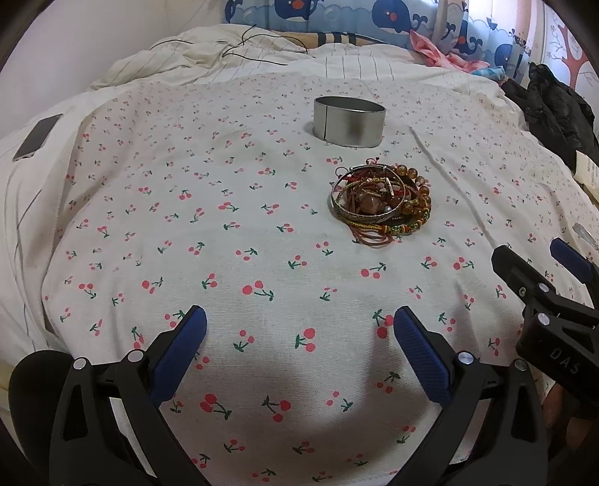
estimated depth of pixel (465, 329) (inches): 4.6
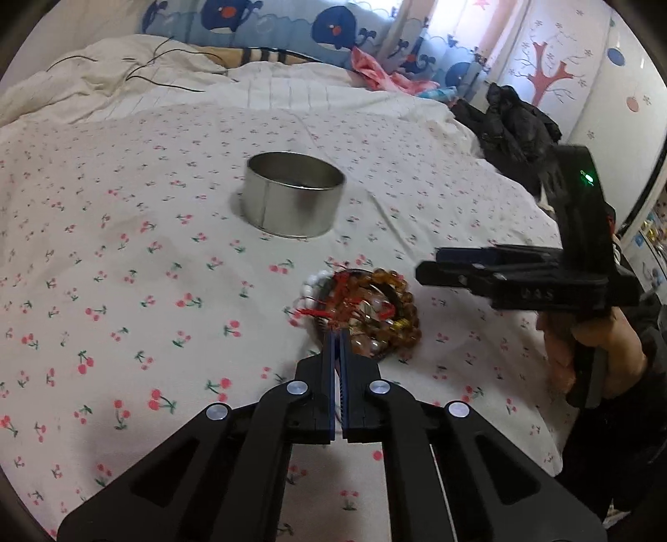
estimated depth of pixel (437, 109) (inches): 32.5
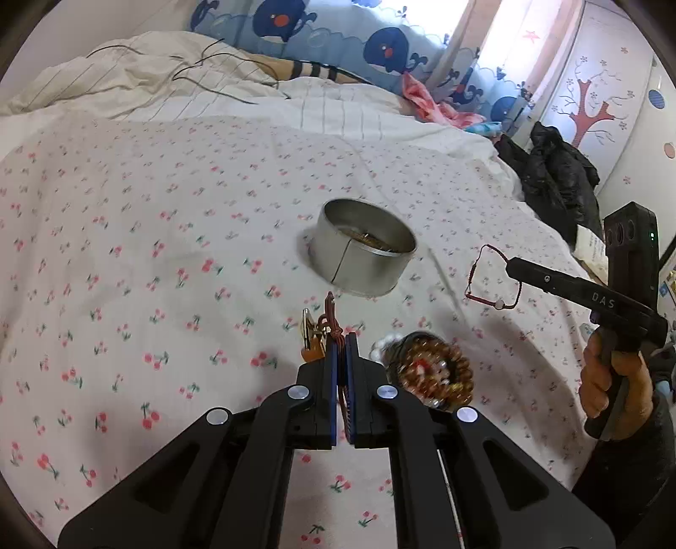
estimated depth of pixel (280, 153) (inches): 15.0
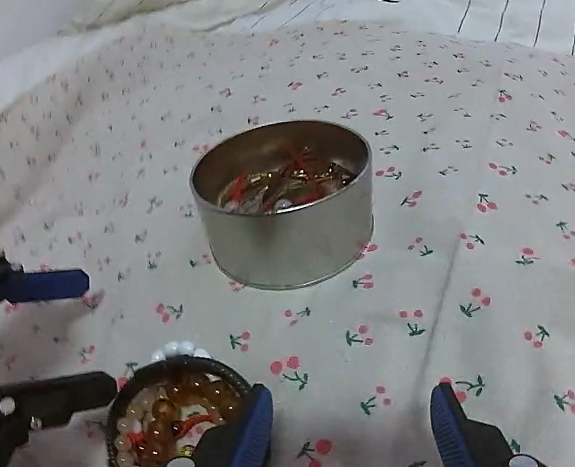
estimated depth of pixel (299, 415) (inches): 5.8
